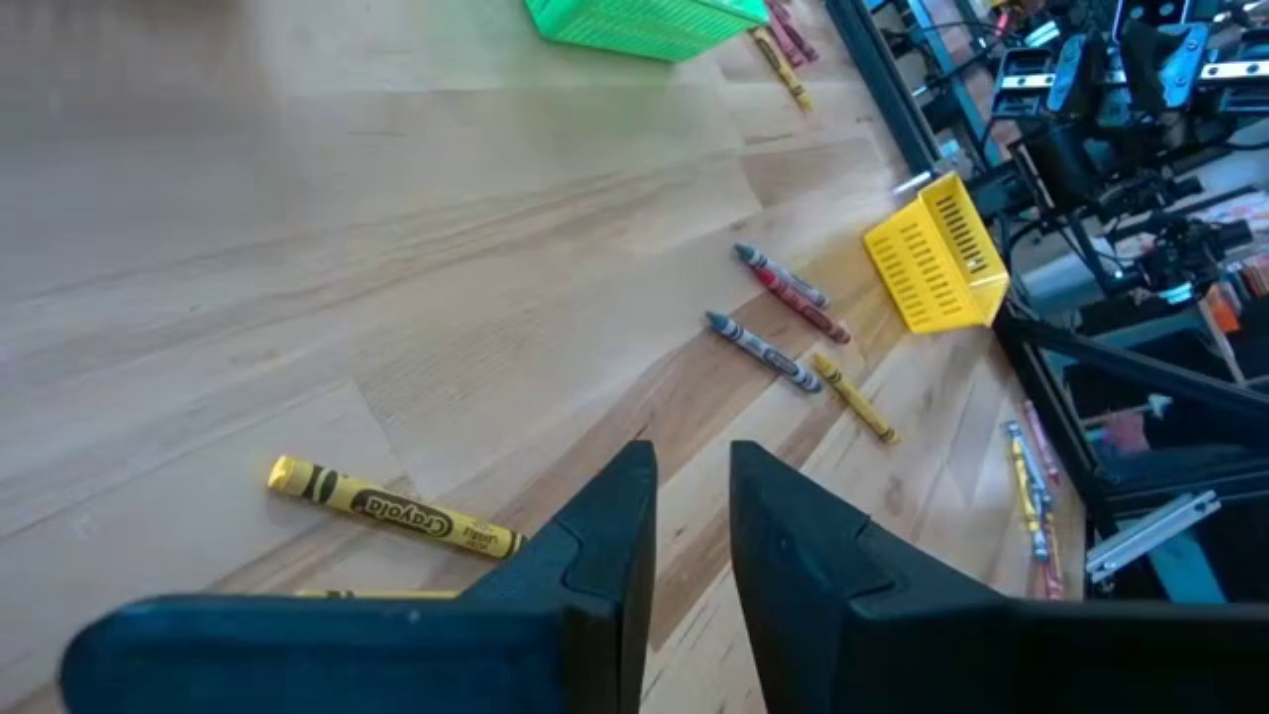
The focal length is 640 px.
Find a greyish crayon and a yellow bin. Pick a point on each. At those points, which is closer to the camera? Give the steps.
Greyish crayon: at (724, 326), depth ≈ 32.4 cm
Yellow bin: at (932, 248), depth ≈ 47.5 cm
Compare the depths: 32.4 < 47.5
Closer to the camera: greyish crayon
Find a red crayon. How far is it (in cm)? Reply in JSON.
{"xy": [768, 276], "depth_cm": 37.3}
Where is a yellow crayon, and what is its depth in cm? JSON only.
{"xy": [302, 478], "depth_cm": 16.5}
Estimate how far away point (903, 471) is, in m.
0.42
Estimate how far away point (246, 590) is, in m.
0.15
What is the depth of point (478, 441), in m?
0.21
